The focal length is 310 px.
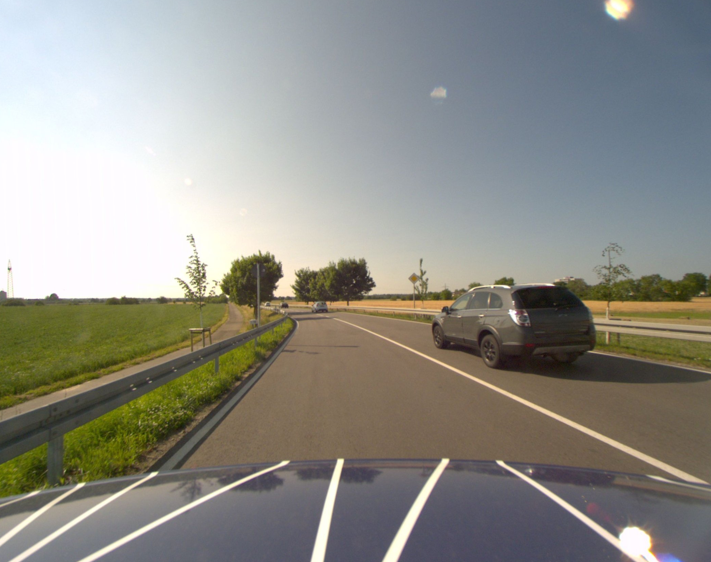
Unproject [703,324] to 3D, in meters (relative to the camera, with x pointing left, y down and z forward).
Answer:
(-38.96, 4.99, 36.63)

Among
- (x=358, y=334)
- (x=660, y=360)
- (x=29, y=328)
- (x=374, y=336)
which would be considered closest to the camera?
(x=660, y=360)

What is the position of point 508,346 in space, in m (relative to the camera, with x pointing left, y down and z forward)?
(-2.83, 1.24, 5.85)

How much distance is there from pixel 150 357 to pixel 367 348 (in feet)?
51.7

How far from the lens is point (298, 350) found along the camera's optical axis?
35.4 feet

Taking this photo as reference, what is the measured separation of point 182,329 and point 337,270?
2277 centimetres

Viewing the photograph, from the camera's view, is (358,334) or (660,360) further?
(358,334)

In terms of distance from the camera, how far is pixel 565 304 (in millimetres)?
4992

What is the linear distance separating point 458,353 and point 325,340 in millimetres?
6352

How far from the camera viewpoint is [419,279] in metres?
22.5

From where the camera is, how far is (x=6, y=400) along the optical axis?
1019 cm

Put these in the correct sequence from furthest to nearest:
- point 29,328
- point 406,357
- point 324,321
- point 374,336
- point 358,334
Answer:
1. point 29,328
2. point 324,321
3. point 358,334
4. point 374,336
5. point 406,357

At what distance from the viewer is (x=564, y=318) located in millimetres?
4854

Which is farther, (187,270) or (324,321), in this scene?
(324,321)

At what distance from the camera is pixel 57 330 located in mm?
33027

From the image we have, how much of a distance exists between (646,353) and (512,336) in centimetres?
175

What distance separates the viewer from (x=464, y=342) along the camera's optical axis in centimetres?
768

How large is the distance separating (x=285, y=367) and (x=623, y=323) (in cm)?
678

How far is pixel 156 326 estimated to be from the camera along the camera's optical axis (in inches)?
1456

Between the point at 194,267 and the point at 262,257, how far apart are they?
32470 mm

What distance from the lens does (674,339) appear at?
22.5 ft

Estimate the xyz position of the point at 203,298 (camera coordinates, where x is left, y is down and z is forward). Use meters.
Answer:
(6.03, 0.70, 11.91)

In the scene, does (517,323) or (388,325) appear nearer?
(517,323)
